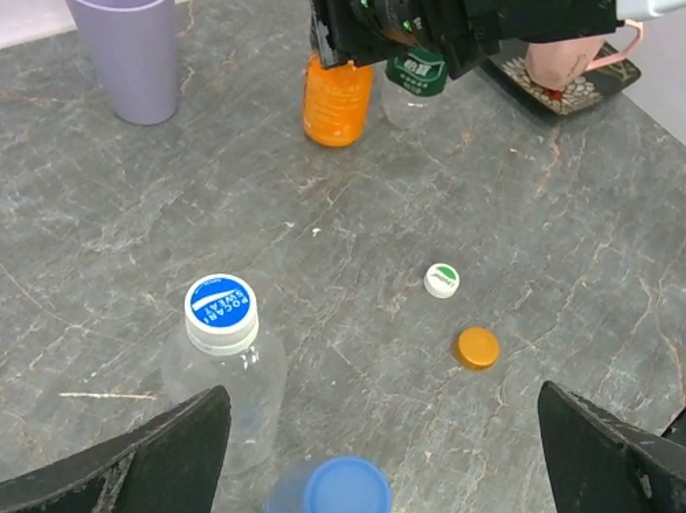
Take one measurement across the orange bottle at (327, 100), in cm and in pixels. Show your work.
True size ≈ 6.2 cm
Opposite edges: (304, 95), (366, 110)
Apparent size = √((366 − 304)² + (110 − 95)²) = 64 px
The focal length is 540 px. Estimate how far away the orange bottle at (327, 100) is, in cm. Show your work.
Depth = focal length × true size ÷ apparent size = 540 × 6.2 ÷ 64 = 52.3 cm
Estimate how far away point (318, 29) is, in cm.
40.8
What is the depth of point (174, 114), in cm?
54.3
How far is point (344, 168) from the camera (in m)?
0.558
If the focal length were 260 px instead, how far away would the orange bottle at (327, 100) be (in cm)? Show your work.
Depth = focal length × true size ÷ apparent size = 260 × 6.2 ÷ 64 = 25.2 cm
